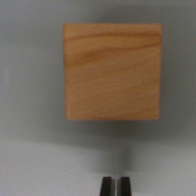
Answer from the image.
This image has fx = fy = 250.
object width the wooden cube at (x=112, y=71): 4.4 cm.
the wooden cube at (x=112, y=71) z-depth: 11.4 cm.
